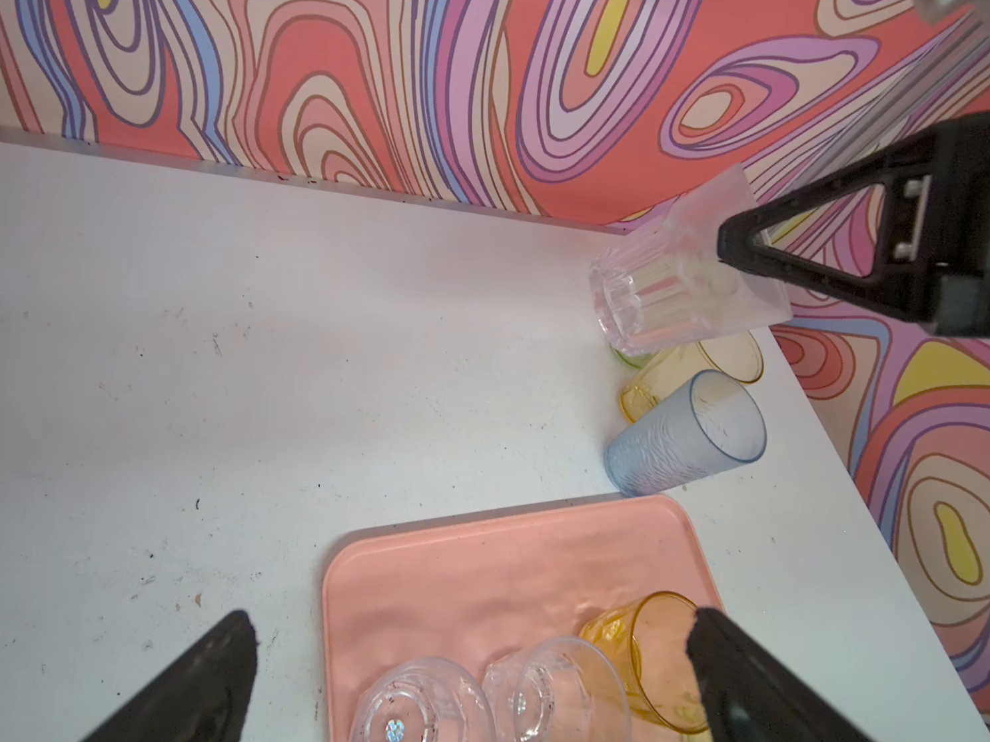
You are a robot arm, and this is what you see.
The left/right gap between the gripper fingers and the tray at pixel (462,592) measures 0.7 cm left.
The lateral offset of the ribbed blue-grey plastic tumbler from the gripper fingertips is 19.1 cm right.
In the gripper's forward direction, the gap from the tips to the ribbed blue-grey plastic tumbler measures 25.1 cm.
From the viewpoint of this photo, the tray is 37.6 cm away.
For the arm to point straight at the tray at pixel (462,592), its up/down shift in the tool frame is 22.8 cm down.
